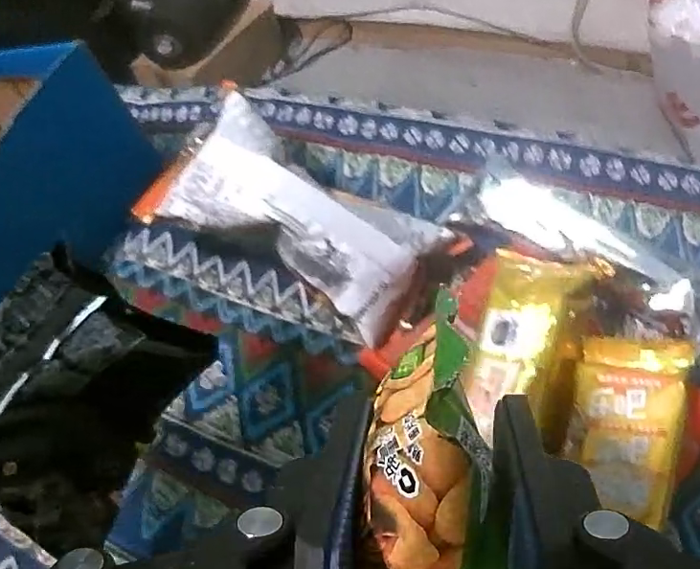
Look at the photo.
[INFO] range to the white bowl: no white bowl visible
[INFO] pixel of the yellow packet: (627, 422)
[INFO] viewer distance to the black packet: 6.7 inches
